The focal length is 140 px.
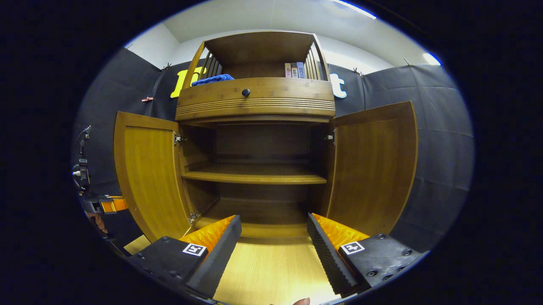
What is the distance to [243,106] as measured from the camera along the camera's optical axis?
38.8 centimetres

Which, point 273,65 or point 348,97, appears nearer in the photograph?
point 273,65

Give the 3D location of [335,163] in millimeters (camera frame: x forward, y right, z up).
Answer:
(395, 198, -26)

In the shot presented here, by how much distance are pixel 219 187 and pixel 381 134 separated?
0.875m

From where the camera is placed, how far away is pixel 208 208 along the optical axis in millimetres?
649

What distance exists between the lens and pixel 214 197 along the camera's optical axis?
76.5 cm

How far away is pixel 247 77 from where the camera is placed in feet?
2.488

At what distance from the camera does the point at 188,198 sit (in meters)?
0.470

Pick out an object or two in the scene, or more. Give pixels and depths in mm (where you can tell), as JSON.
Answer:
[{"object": "shoe cabinet", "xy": [254, 101], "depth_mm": 388}, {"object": "pale wooden floor", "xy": [271, 271]}]

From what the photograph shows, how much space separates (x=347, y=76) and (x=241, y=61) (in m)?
1.022

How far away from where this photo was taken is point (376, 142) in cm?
22.2

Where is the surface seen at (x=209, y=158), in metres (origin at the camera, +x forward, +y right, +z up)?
(0.715, -0.357, -0.017)

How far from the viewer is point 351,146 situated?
0.313 meters

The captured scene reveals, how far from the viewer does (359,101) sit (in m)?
1.014

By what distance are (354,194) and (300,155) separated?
1.716 ft

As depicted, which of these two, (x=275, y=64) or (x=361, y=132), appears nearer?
(x=361, y=132)

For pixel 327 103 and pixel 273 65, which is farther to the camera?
pixel 273 65

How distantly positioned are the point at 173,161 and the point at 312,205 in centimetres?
66.4
